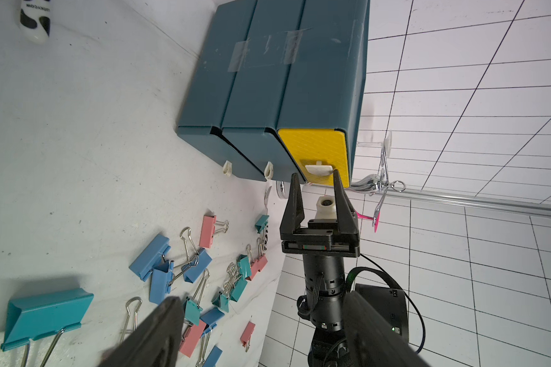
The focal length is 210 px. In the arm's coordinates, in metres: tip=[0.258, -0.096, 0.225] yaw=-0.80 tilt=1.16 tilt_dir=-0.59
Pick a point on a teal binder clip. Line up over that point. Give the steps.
Teal binder clip: at (46, 315)
Spot straight below the gripper: (29, 218)
Offset right in the picture: about -0.013 m, after correcting for the viewing angle (in raw pixels, the point is right of the landing spot)
Offset up in the picture: about -0.074 m
Picture right, in the arm's axes = (cos(yaw), sin(yaw)) = (cos(-0.80), sin(-0.80)) = (0.697, -0.717)
Picture up, in the arm's axes = (-sin(yaw), cos(yaw)) = (0.717, 0.697)
Move = offset right * picture right + offset up * picture up = -0.013 * (0.697, -0.717) + (-0.074) * (0.717, 0.697) = (-0.062, -0.042) m
Goal = tip + move = (0.258, -0.096) + (-0.062, -0.042) = (0.196, -0.138) m
Distance to move = sqrt((-0.062)^2 + (-0.042)^2) = 0.075 m
Lined up before moving (within 0.02 m)? 0.075 >= 0.02, so no
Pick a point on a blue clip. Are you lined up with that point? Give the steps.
Blue clip: at (149, 258)
Spot straight below the gripper: (29, 218)
Offset right in the picture: about 0.088 m
Offset up in the picture: about -0.086 m
Picture right, in the arm's axes = (cos(yaw), sin(yaw)) = (cos(-0.80), sin(-0.80)) = (0.697, -0.717)
Picture up, in the arm's axes = (-sin(yaw), cos(yaw)) = (0.717, 0.697)
Move = offset right * picture right + offset up * picture up = 0.088 * (0.697, -0.717) + (-0.086) * (0.717, 0.697) = (0.000, -0.123) m
Goal = tip + move = (0.258, -0.096) + (0.000, -0.123) = (0.258, -0.219) m
Distance to move = sqrt(0.000^2 + (-0.123)^2) = 0.123 m
Lined up (within 0.02 m)? 0.123 >= 0.02, so no
